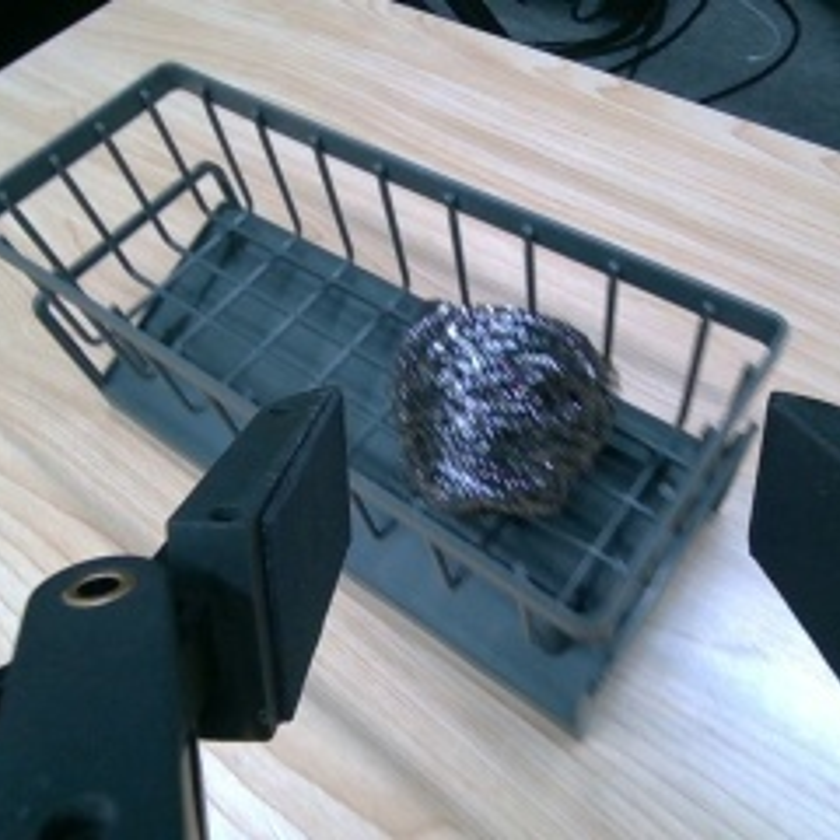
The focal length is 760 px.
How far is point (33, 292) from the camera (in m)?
0.355
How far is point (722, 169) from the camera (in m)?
0.356
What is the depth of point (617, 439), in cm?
24.0
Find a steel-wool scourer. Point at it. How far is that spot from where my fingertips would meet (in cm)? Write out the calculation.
Where the fingertips would meet: at (548, 478), depth ≈ 11.2 cm
Steel-wool scourer: at (502, 407), depth ≈ 18.1 cm
Ahead = object depth − fingertip depth = 18.1 − 11.2 = 6.9 cm
Right of the fingertips ≈ -0.5 cm
Down from the fingertips ≈ -1.2 cm
Total distance = √(ahead² + right² + down²) = √(6.9² + (-0.5)² + (-1.2)²) = 7.0 cm
